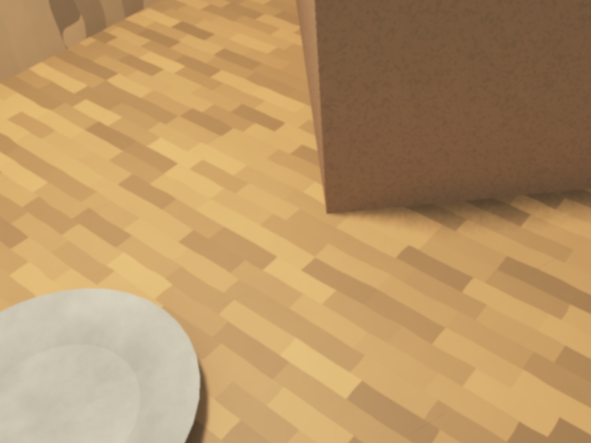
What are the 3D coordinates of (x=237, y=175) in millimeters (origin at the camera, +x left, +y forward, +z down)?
(53, 635, -43)

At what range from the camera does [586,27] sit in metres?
0.48

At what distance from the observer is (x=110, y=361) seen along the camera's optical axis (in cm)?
48.8

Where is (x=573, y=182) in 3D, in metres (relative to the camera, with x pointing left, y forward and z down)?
(-0.239, 0.582, -0.033)

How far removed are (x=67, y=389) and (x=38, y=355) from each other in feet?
0.14

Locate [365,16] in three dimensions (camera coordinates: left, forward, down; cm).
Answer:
(-4.8, 46.5, -14.0)

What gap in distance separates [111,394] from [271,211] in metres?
0.21

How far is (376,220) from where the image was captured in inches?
22.77

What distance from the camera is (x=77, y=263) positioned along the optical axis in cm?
56.6

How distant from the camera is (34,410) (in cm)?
46.3

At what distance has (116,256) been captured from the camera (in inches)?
22.43

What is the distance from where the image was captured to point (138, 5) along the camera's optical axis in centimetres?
88.5

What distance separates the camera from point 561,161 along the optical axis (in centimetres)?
56.4

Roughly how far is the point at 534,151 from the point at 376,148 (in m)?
0.13

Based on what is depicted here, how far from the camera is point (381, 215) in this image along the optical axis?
22.92 inches
